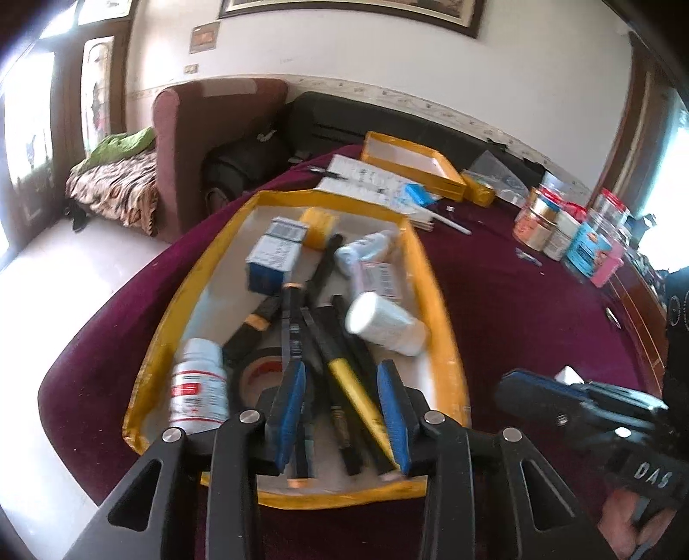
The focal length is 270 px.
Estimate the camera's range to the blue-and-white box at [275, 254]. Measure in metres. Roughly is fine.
The camera is 0.21 metres from the blue-and-white box at [275, 254].
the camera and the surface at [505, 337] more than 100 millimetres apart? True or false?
True
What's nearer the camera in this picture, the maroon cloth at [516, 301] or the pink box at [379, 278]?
The pink box is closest.
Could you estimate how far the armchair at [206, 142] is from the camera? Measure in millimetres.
Maybe 1016 millimetres.
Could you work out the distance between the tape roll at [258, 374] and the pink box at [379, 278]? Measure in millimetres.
About 123 millimetres, straight-line.
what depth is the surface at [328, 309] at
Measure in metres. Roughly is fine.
Somewhere near 0.21 metres.
